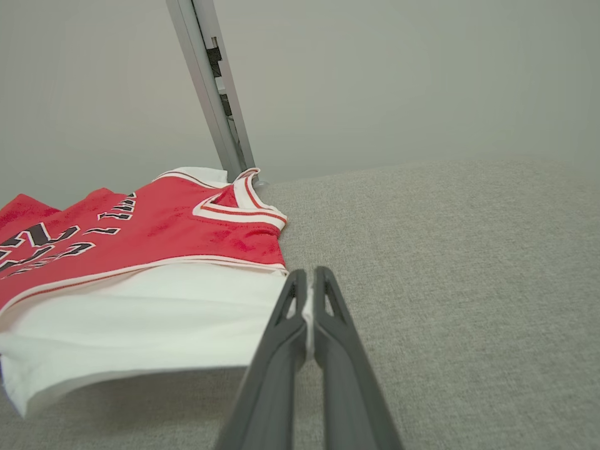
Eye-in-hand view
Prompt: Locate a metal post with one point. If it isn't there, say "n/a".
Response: (211,80)

